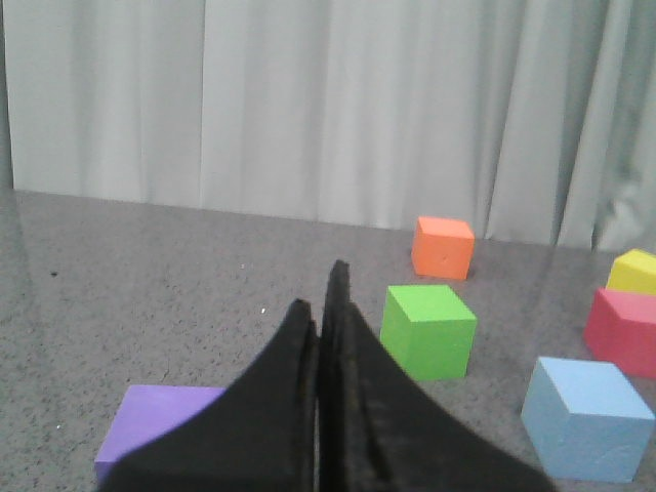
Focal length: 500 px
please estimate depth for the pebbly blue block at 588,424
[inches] 13.1 inches
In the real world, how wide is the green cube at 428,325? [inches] 3.4 inches
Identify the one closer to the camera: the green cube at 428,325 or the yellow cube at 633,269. The green cube
